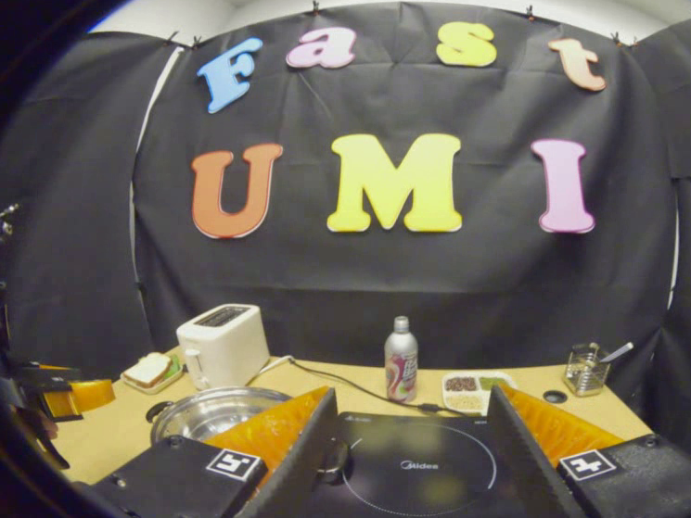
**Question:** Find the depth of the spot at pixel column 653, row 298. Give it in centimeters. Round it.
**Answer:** 54 cm

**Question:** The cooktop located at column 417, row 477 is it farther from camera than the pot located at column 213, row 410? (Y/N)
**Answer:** N

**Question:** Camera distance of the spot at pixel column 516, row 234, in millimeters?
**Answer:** 700 mm

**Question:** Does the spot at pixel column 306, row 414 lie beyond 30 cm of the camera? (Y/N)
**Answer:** N

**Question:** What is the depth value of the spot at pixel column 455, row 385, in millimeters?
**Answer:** 561 mm

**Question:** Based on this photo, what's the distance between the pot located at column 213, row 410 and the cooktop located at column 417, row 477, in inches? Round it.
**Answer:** 14 in

